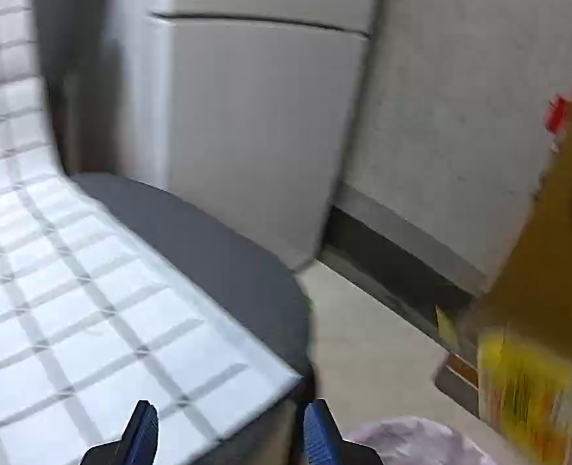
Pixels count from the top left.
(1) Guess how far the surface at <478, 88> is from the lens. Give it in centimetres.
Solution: 76
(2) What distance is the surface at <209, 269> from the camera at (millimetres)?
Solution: 283
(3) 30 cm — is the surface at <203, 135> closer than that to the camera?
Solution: No.
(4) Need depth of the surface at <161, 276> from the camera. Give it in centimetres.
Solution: 27
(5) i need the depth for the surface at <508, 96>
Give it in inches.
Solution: 28
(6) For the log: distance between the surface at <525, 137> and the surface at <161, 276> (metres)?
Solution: 0.78
